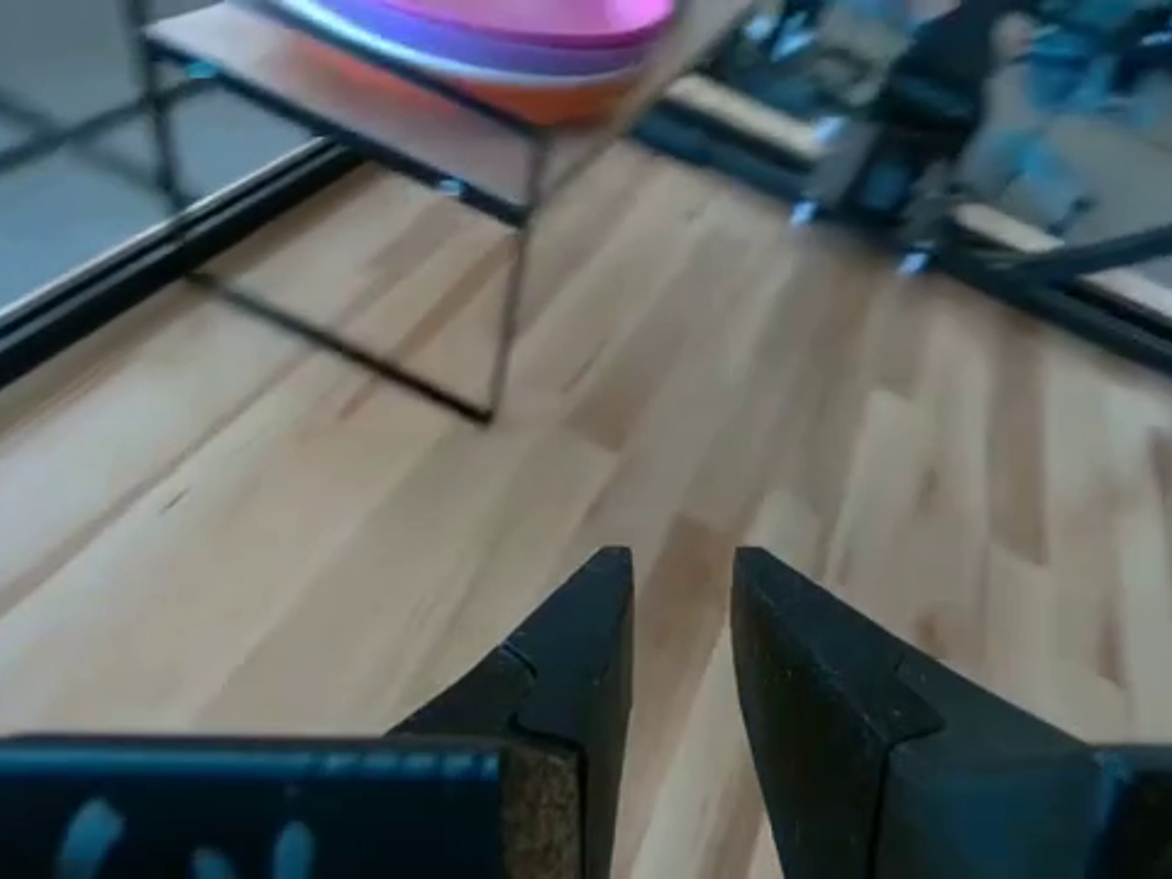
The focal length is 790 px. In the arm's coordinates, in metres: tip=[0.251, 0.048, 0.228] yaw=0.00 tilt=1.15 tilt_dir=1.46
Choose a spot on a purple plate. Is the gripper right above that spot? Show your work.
Purple plate: at (472, 47)
Spot straight below the gripper: below the image
Gap right in the image ≈ -0.064 m
Gap up in the image ≈ 0.276 m
Image right, in the arm's axes = (cos(yaw), sin(yaw)) = (cos(0.00), sin(0.00)) = (1.000, 0.000)
Image up, in the arm's axes = (-sin(yaw), cos(yaw)) = (0.000, 1.000)
Move = gap right × image right + gap up × image up = -0.064 × (1.000, 0.000) + 0.276 × (0.000, 1.000) = (-0.064, 0.276) m
Target = tip + move = (0.251, 0.048) + (-0.064, 0.276) = (0.187, 0.324) m
Distance to move = √((-0.064)² + 0.276²) = 0.283 m
Lined up (within 0.02 m)? 0.283 ≥ 0.02, so no
